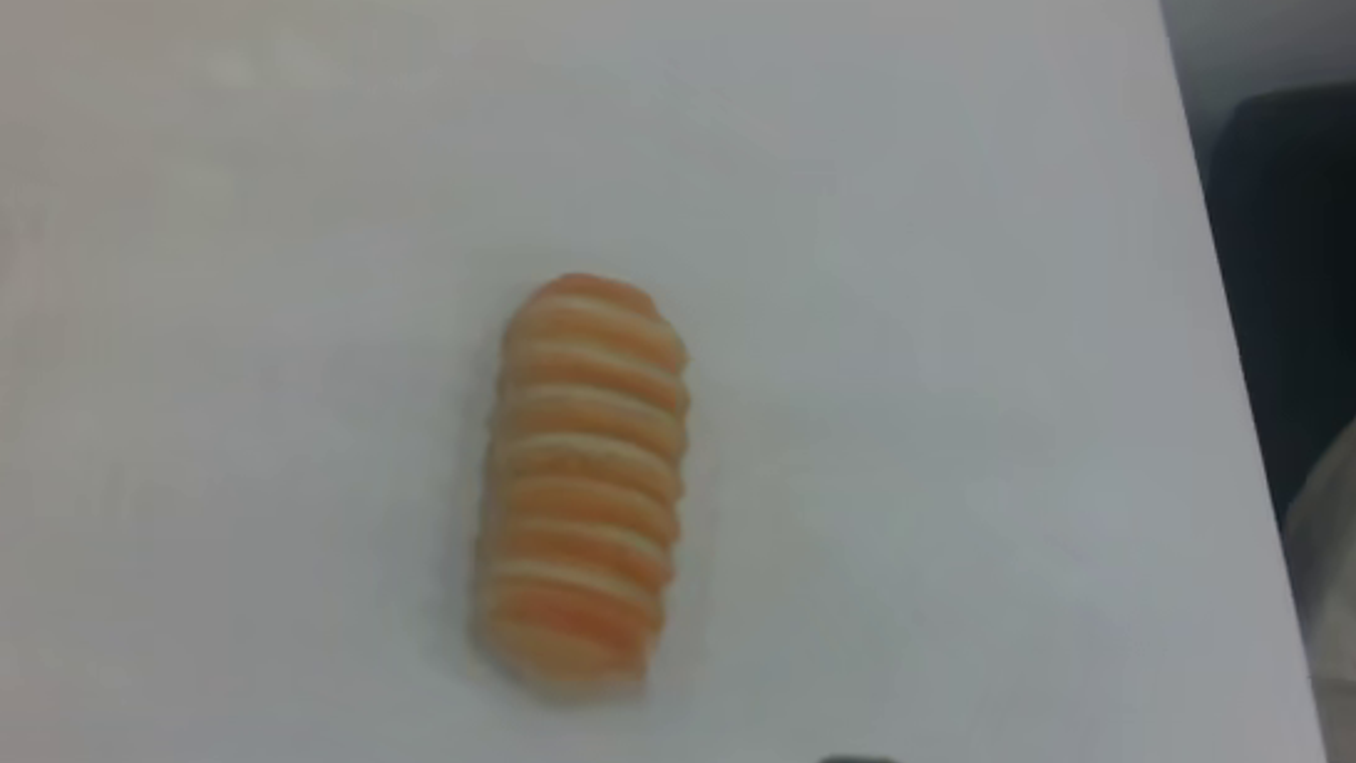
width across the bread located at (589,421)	2.4in.
